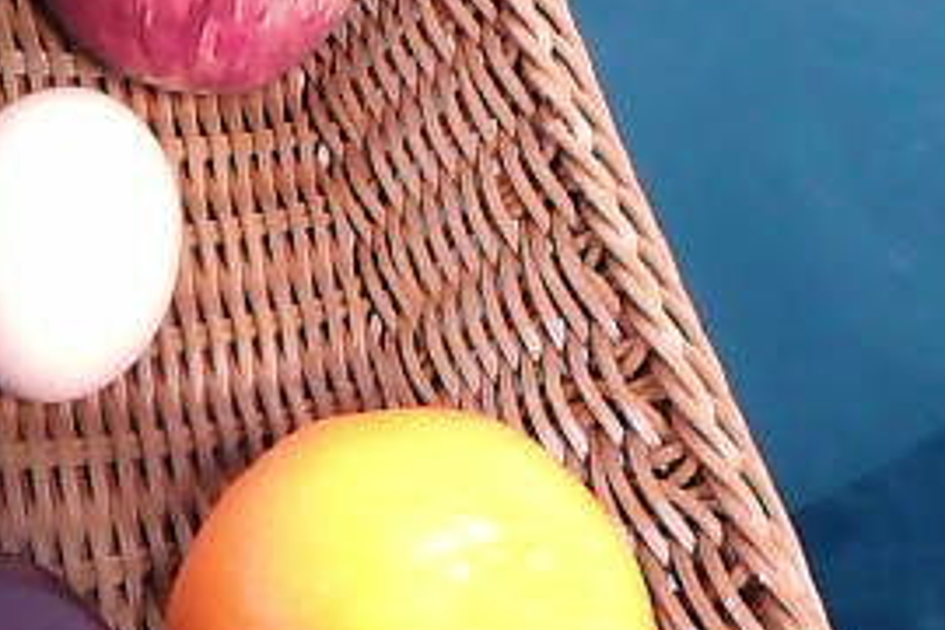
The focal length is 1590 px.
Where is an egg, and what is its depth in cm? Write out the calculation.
Position in the image: (61, 208)
Edge pixels: (59, 89), (59, 400)
Apparent size = 400 - 89 = 311 px
Real size ≈ 5.6 cm
Distance from the camera = focal length × real size / apparent size = 1590 × 5.6 / 311 = 28.6 cm
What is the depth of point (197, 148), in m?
0.337
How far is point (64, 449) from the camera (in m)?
0.297
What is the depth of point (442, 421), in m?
0.256
